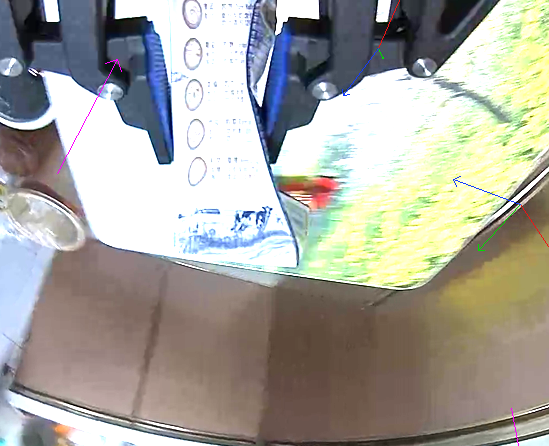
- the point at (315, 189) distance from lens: 39.0 cm
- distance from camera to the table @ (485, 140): 32.6 cm
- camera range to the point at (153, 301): 116.0 cm
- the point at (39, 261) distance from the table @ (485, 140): 123.9 cm
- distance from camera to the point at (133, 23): 6.5 cm
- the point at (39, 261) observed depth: 94.9 cm
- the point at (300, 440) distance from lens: 80.1 cm
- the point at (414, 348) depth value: 57.0 cm
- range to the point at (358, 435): 60.3 cm
